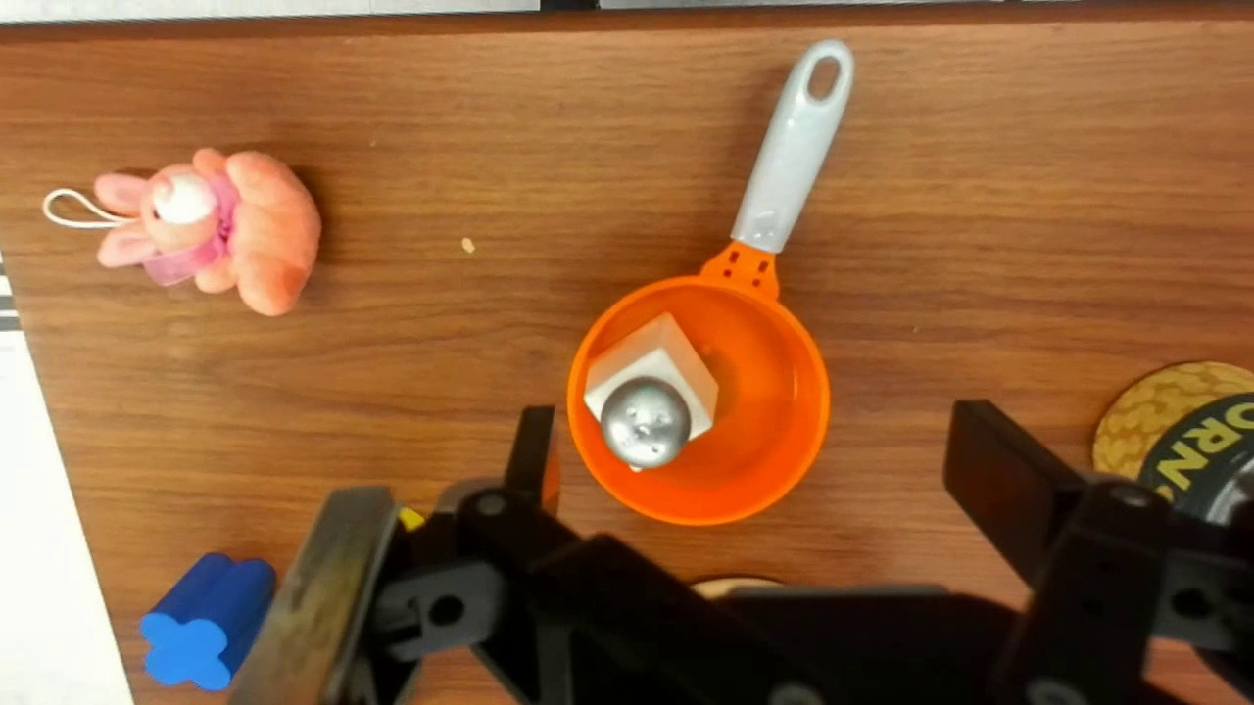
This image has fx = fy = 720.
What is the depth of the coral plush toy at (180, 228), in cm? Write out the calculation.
True size ~ 4.9 cm
Endpoints: (164, 285), (203, 149)
Size in the image = sqrt((203 - 164)**2 + (285 - 149)**2) = 141 px
Distance = focal length * true size / size in the image = 720 * 4.9 / 141 = 25.0 cm
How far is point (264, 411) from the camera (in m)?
0.298
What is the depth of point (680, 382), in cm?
21.2
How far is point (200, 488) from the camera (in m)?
0.314
